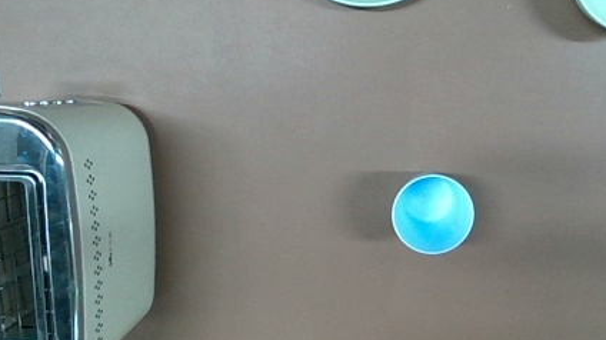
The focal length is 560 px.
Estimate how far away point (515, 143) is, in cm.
59.4
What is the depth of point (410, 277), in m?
0.623
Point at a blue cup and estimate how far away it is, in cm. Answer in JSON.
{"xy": [432, 209], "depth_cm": 59.8}
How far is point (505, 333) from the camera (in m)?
0.632
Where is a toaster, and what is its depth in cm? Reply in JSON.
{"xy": [50, 176], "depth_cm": 42.8}
